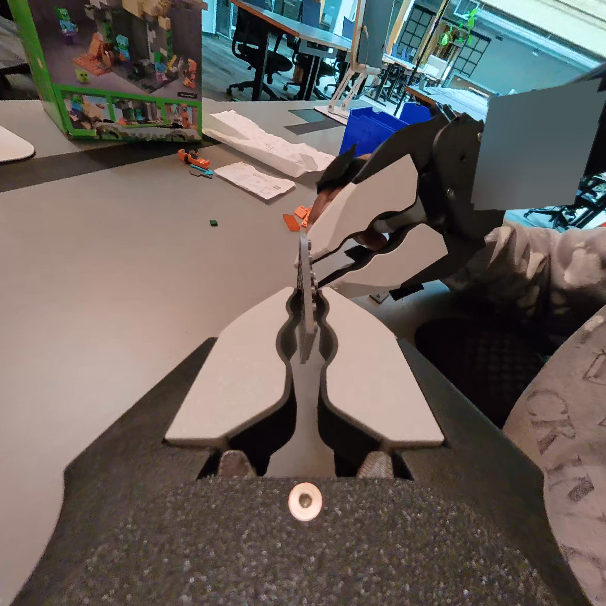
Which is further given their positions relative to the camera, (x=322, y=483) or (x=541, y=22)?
(x=541, y=22)

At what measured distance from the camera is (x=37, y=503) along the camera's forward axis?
144 mm

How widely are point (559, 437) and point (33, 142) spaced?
62.5 cm

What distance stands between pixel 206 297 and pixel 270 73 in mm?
3741

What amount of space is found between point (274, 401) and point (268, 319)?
0.122 ft

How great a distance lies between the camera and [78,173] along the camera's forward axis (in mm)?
339

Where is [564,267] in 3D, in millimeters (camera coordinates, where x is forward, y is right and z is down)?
(297, 288, -38)

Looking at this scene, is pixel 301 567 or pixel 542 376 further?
pixel 542 376

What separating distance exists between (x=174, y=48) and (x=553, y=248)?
0.550 metres

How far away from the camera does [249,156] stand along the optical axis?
52.1 centimetres

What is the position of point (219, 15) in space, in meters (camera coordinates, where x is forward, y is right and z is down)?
(5.008, -1.441, -4.989)

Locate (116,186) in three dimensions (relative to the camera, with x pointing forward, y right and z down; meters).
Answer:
(0.344, -0.224, -0.140)

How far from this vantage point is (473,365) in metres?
0.289

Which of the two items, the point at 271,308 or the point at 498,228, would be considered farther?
the point at 498,228

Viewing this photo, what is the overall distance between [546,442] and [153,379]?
0.308 meters

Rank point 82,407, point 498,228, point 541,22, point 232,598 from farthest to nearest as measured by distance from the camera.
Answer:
point 541,22 > point 498,228 > point 82,407 > point 232,598

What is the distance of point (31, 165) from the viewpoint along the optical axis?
32.3cm

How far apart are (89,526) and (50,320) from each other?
0.733 ft

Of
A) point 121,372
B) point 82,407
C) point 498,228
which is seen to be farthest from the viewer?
point 498,228

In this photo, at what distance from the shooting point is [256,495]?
49 millimetres

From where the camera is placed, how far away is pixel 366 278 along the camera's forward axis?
0.522ft

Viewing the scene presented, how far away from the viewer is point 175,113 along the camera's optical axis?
17.33 inches

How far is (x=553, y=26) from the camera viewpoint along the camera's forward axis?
4.154 metres
